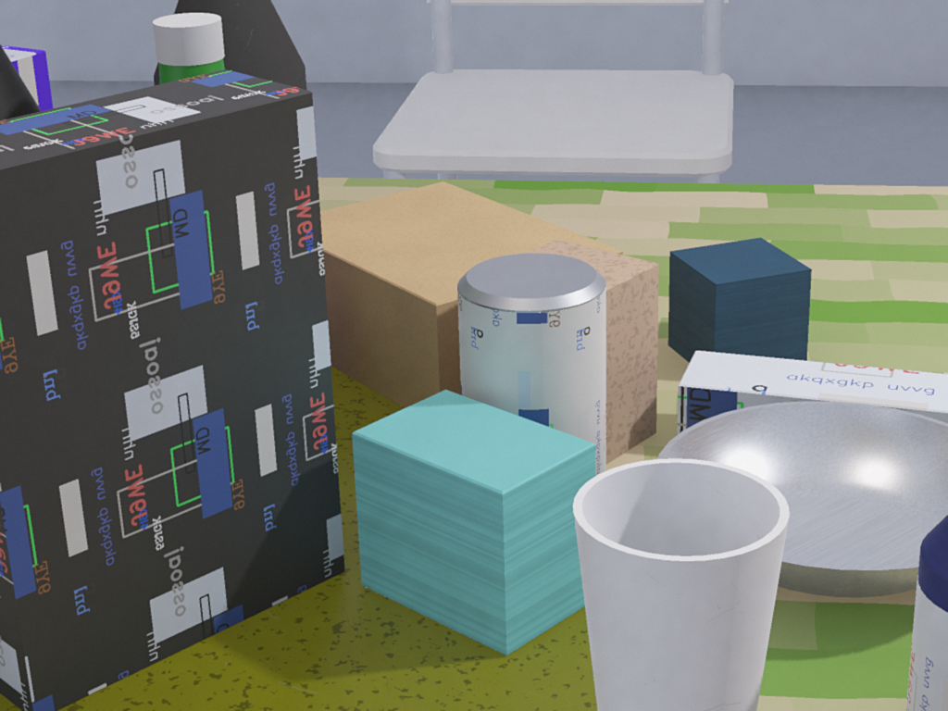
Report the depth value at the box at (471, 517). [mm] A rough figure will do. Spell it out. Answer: Six hundred seventy-seven millimetres.
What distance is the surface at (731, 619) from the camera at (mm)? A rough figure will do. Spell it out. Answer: Five hundred fifty-seven millimetres.
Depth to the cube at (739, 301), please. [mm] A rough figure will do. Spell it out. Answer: Nine hundred twenty-one millimetres.
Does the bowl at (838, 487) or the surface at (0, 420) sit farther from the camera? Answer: The bowl at (838, 487).
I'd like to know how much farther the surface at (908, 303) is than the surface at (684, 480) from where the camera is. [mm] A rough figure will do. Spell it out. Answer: Four hundred twenty-eight millimetres.
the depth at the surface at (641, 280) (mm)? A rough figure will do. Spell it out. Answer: Eight hundred thirty millimetres.
